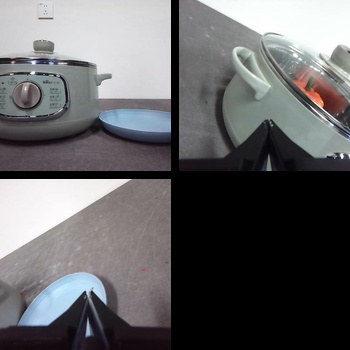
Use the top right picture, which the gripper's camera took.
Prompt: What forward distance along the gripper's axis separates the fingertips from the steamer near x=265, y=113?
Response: I'd say 66 millimetres.

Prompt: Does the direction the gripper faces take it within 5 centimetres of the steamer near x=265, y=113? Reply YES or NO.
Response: YES

